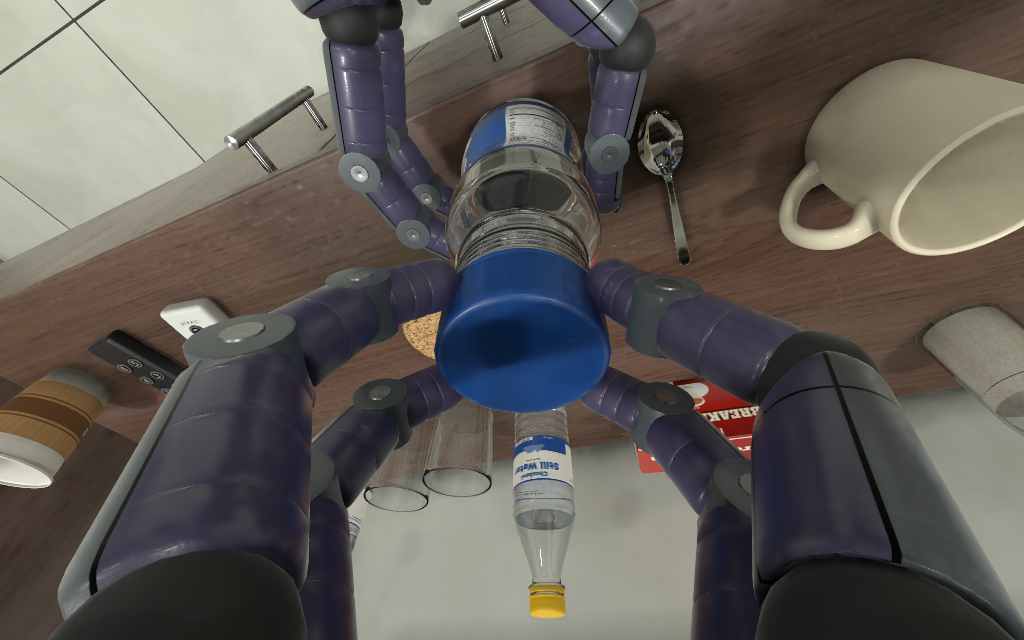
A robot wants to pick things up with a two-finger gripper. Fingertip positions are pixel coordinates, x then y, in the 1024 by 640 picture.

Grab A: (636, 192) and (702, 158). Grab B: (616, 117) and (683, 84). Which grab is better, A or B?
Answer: A

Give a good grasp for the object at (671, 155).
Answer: [[648, 195], [687, 176]]

